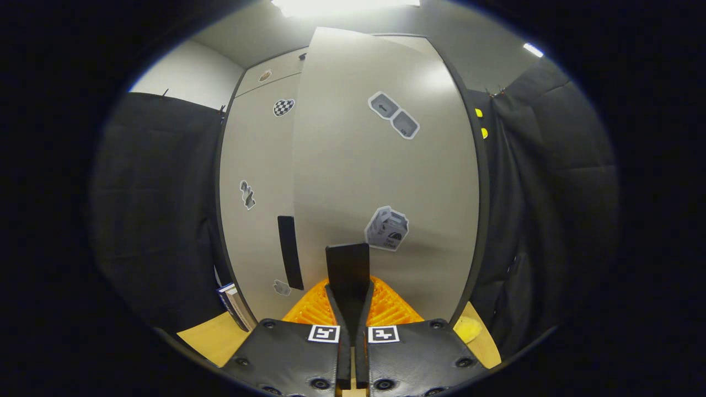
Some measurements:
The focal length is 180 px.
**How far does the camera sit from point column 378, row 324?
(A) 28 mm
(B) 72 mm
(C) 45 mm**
B

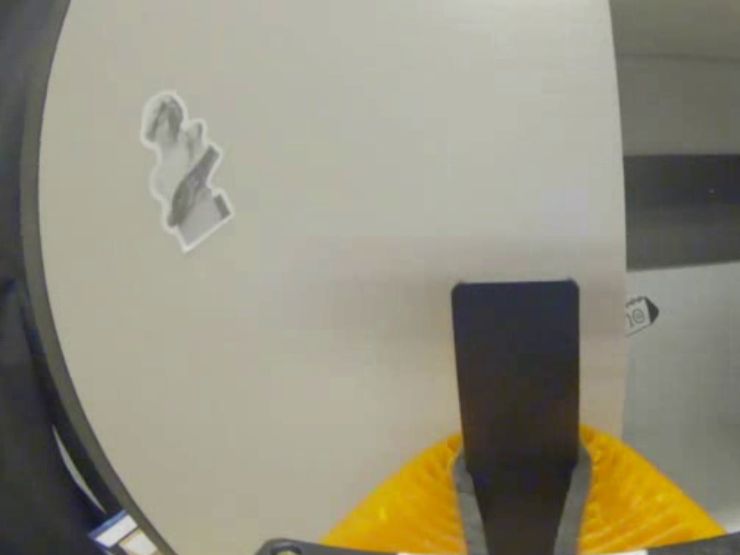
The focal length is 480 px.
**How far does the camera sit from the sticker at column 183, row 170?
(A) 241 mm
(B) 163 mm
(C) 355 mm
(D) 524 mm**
B

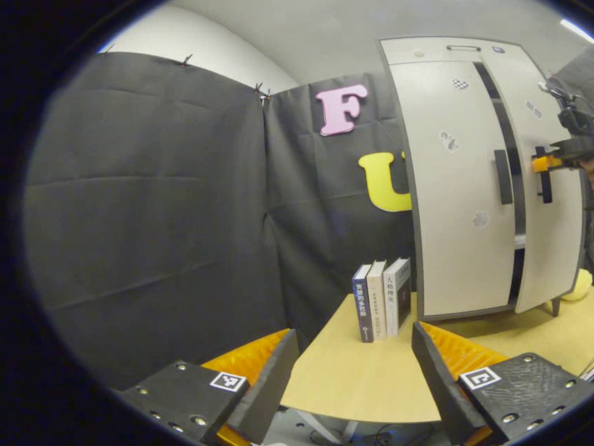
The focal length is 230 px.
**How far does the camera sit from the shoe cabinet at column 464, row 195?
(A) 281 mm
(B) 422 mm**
B

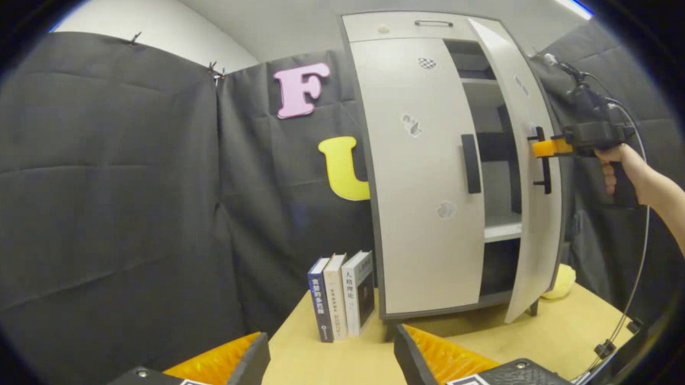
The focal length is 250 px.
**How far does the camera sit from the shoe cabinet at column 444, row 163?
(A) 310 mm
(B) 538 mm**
B

